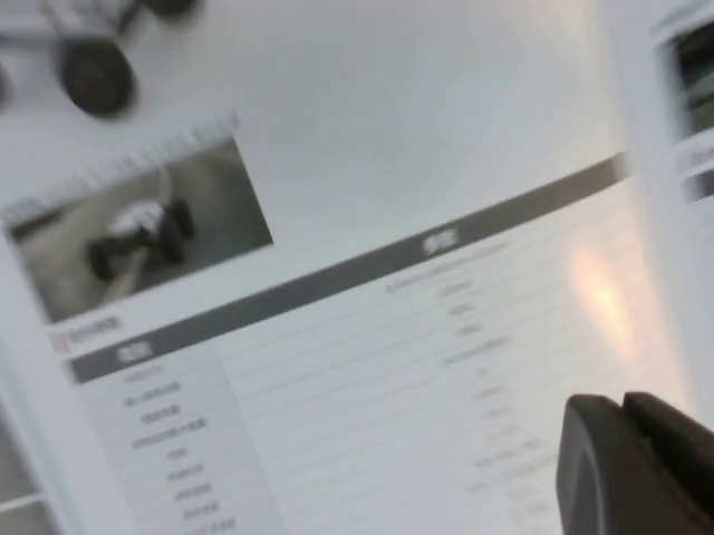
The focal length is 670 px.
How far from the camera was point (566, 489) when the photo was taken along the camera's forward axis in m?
0.11

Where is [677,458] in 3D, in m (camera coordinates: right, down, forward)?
(0.044, 0.024, 0.091)

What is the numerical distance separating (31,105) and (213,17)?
0.223 feet

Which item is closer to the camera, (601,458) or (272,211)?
(601,458)

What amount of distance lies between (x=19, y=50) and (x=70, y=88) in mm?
21

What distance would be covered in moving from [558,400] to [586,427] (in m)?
0.14

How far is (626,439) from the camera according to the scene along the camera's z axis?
0.305 feet

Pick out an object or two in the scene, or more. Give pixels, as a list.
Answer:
- page [368,256]

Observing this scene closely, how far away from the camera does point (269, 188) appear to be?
0.730 feet

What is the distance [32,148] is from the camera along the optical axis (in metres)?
0.23

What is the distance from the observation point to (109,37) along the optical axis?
219mm

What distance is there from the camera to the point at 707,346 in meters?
0.25

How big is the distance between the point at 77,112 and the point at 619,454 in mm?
200

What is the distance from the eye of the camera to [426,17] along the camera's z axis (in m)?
0.22

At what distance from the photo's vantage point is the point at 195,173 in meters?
0.22

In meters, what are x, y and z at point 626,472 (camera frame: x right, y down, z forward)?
(0.034, 0.024, 0.085)

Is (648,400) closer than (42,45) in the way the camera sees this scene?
Yes
